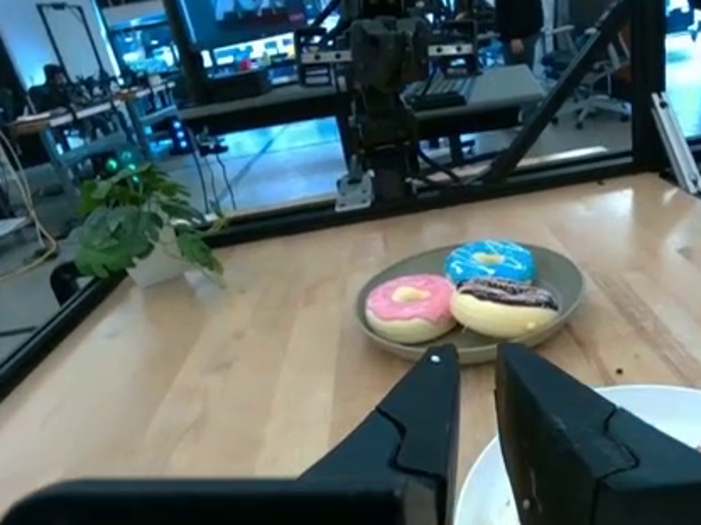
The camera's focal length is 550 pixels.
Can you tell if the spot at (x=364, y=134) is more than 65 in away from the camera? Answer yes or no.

No

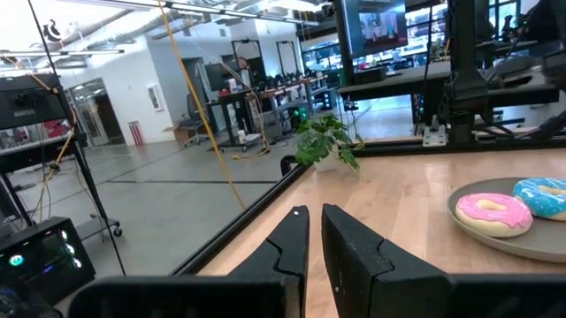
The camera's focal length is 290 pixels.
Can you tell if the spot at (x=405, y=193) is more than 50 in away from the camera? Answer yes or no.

No

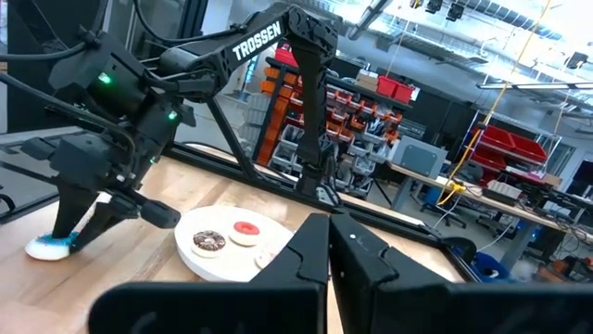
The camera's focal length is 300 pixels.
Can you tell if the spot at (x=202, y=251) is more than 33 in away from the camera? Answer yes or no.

No

